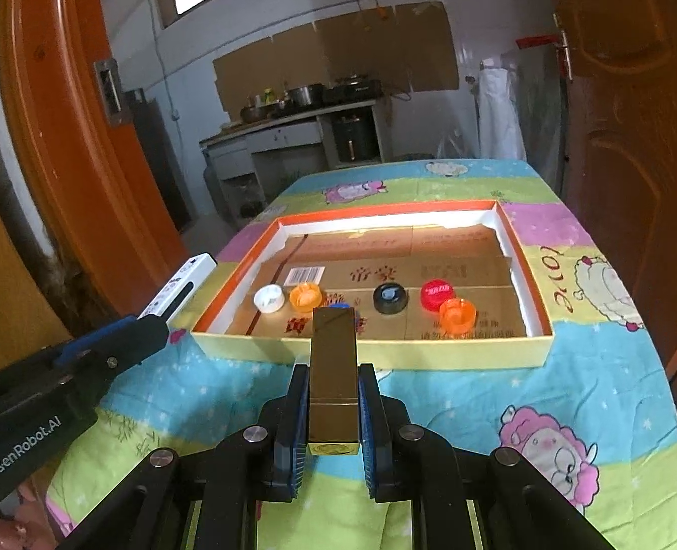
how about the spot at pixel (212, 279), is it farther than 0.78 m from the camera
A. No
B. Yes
A.
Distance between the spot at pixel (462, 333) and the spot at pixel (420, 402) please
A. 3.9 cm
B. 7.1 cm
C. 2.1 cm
B.
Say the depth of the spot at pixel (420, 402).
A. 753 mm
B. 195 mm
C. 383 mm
B.
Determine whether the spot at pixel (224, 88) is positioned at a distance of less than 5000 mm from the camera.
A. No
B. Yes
B.
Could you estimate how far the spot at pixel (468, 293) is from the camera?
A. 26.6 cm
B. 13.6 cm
A.
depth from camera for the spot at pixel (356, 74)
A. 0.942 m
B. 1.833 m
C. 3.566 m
B.
